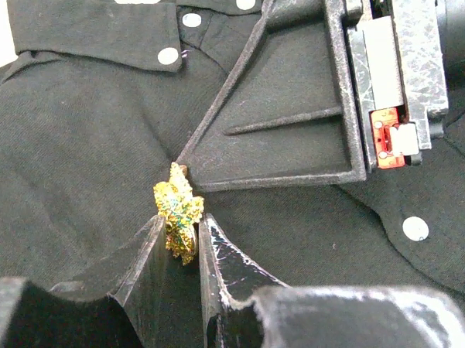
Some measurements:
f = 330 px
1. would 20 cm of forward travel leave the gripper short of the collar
No
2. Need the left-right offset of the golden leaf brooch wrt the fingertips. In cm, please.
0.1 cm to the left
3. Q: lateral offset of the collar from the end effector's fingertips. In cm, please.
5.7 cm to the left
